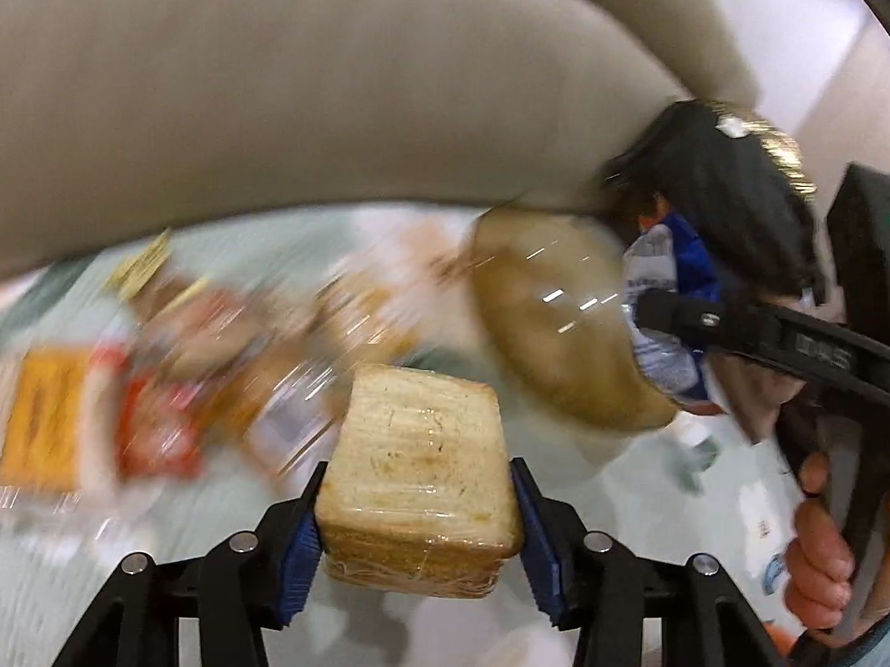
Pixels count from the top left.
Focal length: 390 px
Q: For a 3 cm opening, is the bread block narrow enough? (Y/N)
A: N
